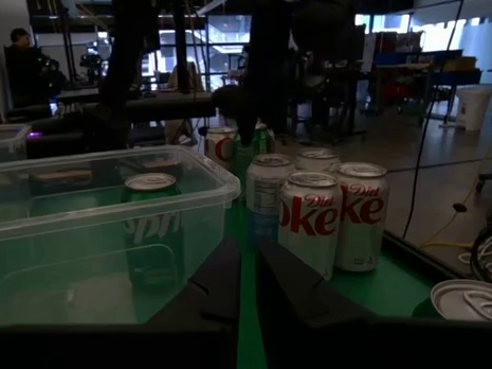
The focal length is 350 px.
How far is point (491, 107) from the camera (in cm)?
401.8
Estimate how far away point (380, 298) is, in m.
0.359
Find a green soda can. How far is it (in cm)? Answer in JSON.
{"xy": [153, 232], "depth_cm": 26.6}
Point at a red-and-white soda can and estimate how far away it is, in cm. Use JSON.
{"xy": [311, 196], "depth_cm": 34.3}
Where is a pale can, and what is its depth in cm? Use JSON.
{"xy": [271, 168], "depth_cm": 42.1}
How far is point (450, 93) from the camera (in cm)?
426.3
